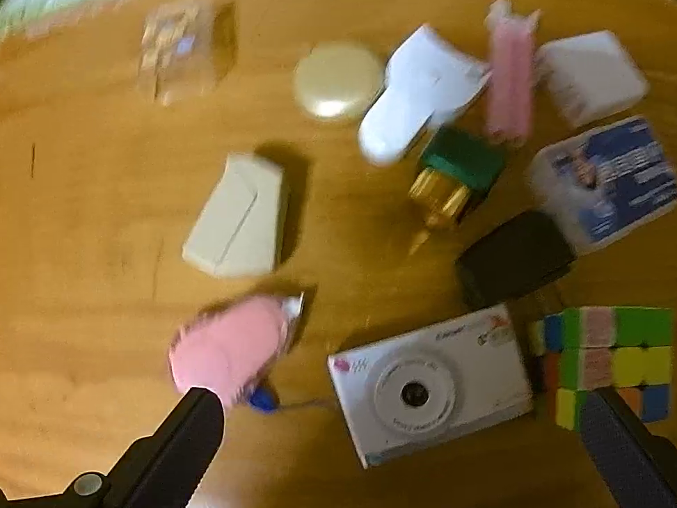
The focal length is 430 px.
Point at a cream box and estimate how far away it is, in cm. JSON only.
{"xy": [240, 221], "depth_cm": 19.6}
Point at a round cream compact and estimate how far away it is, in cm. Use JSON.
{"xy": [337, 82], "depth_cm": 22.2}
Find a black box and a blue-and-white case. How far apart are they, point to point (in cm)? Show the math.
Black box: at (514, 259), depth ≈ 20.5 cm
Blue-and-white case: at (608, 183), depth ≈ 20.5 cm
Offset across the image ≈ 6.8 cm
Depth offset = 20.5 - 20.5 = 0.0 cm
Distance = √(offset across the image² + depth offset²) = √(6.8² + 0.0²) = 6.8 cm
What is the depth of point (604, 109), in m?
0.226
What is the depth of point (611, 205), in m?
0.203
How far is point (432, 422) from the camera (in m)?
0.187
